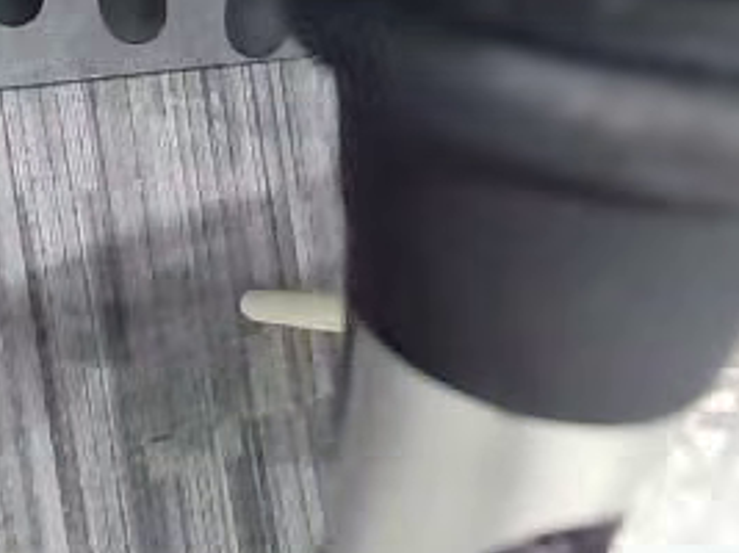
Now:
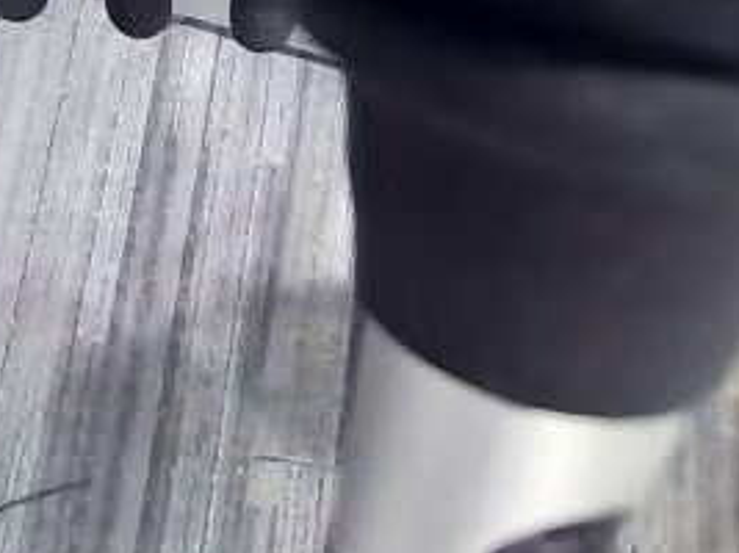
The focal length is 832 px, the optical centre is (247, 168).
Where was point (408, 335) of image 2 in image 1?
on the gripper
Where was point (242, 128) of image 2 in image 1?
[46, 175]
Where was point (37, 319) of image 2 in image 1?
out of view
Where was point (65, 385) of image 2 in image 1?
out of view
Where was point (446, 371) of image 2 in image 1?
on the gripper
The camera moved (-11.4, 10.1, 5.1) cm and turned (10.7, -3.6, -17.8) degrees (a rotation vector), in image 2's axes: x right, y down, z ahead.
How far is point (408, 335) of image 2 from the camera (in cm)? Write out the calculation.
Same point in image 1: it moves with the camera, so can't triangulate
Depth ≈ 6.8 cm
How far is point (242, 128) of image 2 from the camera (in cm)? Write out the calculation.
Same point in image 1: (46, 175)
Lens distortion: small
Without the rotation = (46, 175) rotated by (-10.7, 3.6, 17.8) degrees = (81, 274)
Disparity in x = 81 - 242 = -161 px
Pixels from centre = 81 - 247 = -166 px
Depth = (focal length * move right - pixels from centre * move ahead) / disparity = (832 * (-11.4) - (-166) * 5.1) / (-161) = (-9484.8 - (-846.6)) / (-161) = -8638.2 / (-161) = 53.7 cm
